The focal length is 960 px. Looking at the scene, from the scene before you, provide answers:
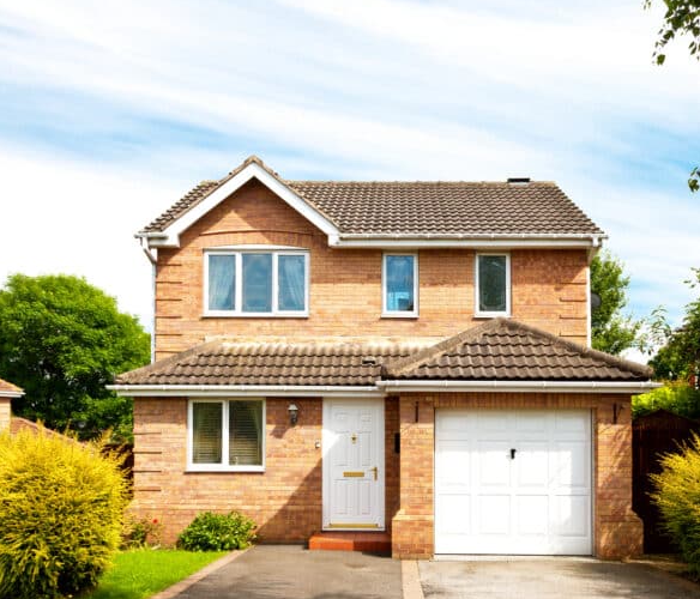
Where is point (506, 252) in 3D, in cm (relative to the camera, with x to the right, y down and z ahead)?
(337, -102, 2066)

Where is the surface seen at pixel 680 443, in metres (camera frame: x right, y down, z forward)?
(6.10, 2.67, 17.72)

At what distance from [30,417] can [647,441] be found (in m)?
47.4

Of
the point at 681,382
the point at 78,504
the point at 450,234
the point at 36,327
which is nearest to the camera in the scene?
the point at 78,504

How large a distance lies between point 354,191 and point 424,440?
31.2ft

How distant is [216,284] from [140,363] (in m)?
42.7

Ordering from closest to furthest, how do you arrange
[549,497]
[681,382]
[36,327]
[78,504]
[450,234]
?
[78,504] → [549,497] → [450,234] → [681,382] → [36,327]

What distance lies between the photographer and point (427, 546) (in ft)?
51.8

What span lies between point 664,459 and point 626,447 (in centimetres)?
109

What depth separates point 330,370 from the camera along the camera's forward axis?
18.5 m

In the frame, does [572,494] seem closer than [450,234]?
Yes

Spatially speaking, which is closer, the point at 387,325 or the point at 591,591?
the point at 591,591

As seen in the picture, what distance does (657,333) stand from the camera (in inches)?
1108

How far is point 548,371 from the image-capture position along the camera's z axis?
53.1 feet

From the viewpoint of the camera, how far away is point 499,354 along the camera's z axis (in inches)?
666

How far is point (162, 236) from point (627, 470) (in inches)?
411

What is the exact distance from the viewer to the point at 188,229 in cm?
2069

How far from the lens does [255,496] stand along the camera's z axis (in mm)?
18243

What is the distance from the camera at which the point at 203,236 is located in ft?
67.8

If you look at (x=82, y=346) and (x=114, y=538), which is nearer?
(x=114, y=538)

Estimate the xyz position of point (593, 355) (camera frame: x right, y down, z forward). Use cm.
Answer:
(428, 98, 1683)

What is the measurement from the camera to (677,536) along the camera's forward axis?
15.2 m

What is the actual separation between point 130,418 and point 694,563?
49.7m
